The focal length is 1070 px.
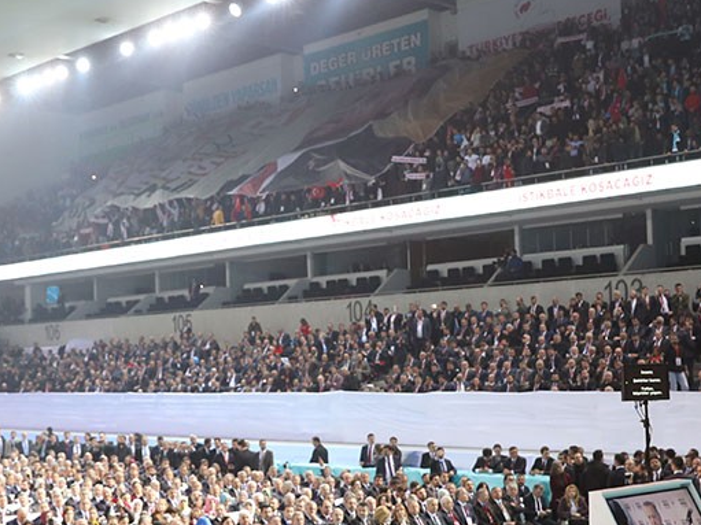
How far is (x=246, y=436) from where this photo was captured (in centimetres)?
2463

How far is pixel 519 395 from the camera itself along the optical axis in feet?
66.8

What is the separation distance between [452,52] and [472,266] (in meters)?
7.34

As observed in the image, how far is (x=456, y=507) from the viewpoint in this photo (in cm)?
1286

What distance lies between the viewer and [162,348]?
31306 millimetres

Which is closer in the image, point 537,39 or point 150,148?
point 537,39

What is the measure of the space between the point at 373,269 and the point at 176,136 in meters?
10.9

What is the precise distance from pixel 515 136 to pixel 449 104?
3934 mm

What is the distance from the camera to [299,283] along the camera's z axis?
31.5 meters

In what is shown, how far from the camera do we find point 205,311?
3215 cm

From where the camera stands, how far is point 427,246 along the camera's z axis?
98.0 feet

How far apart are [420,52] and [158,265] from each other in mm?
10595

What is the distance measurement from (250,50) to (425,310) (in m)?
14.5

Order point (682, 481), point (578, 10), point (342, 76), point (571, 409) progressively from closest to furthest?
point (682, 481), point (571, 409), point (578, 10), point (342, 76)

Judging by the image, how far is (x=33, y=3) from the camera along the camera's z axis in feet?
75.2

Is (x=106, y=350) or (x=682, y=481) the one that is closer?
(x=682, y=481)

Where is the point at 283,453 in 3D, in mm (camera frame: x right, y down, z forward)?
(-1494, 4225, 23519)

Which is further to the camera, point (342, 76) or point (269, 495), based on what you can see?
point (342, 76)

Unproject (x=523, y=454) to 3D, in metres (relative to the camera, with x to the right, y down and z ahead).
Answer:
(3.19, 3.59, 20.17)

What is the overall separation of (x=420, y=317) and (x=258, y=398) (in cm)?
421

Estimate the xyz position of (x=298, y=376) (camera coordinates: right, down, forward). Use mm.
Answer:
(-1288, 2791, 26151)

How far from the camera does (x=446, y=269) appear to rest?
29.0m

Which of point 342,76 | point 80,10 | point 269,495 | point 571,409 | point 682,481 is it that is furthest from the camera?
point 342,76
